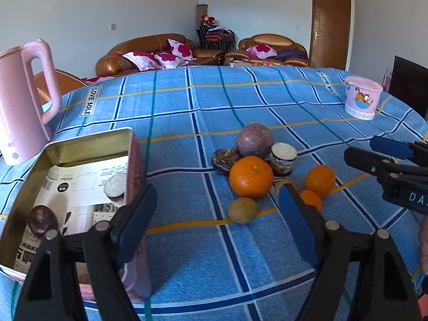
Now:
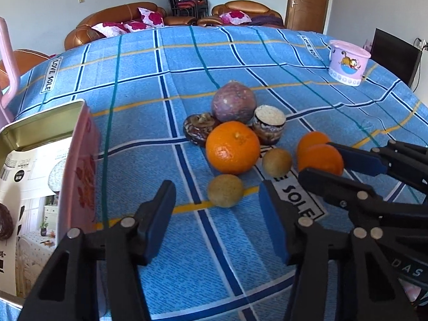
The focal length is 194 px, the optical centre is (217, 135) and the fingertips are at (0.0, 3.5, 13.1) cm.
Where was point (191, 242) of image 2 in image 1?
[212, 248]
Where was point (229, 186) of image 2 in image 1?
[245, 206]
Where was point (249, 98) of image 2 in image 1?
[267, 137]
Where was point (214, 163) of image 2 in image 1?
[235, 189]
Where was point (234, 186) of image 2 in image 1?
[250, 207]
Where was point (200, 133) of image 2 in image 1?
[225, 165]
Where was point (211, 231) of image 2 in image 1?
[229, 241]
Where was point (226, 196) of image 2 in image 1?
[243, 214]
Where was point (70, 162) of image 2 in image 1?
[128, 178]
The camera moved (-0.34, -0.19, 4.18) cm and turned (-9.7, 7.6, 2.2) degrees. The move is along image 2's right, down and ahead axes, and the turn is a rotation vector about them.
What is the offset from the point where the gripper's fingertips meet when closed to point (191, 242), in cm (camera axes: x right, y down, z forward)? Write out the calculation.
In image 1: (212, 248)
Lens distortion: too large to triangulate
Depth by eye ≈ 11.7 cm
Right of the camera ≈ -1.8 cm
Down from the camera ≈ 7.3 cm
Offset = (right, down, depth) - fingertips = (-1.8, 7.3, 11.7) - (0.0, 3.5, 13.1) = (-1.8, 3.8, -1.4) cm
Would closing now pinch that exact spot? no
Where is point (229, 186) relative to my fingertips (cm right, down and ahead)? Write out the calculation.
In image 1: (245, 206)
Lens distortion: too large to triangulate
Depth by eye ≈ 13.6 cm
Right of the camera = (x - centre x) × depth / focal length = (229 - 217) × 13.6 / 194 = 0.8 cm
Down from the camera = (y - centre y) × depth / focal length = (186 - 135) × 13.6 / 194 = 3.6 cm
Offset = (right, down, depth) - fingertips = (0.8, 3.6, 13.6) - (0.0, 3.5, 13.1) = (0.8, 0.1, 0.5) cm
Would closing now pinch that exact spot? yes
